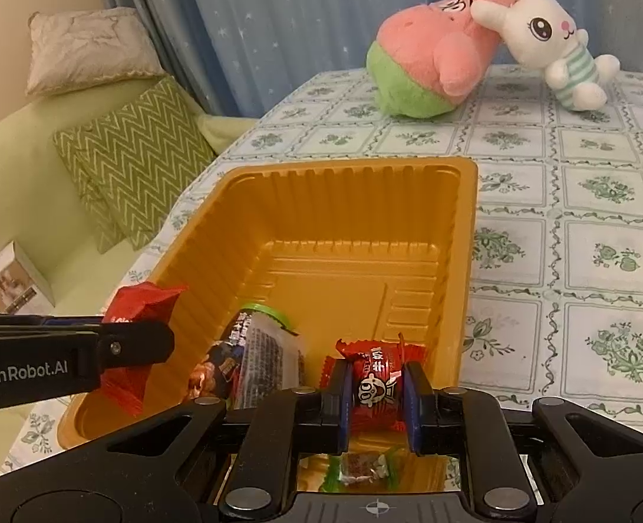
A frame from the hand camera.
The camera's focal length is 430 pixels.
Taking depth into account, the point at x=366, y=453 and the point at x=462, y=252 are 12.2 cm apart.
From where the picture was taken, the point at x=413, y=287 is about 31.5 cm away.
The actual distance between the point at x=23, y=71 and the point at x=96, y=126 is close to 45.1 cm.
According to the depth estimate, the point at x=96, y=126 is 106.8 cm from the camera.
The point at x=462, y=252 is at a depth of 23.8 cm.
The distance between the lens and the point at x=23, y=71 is 111.3 cm.
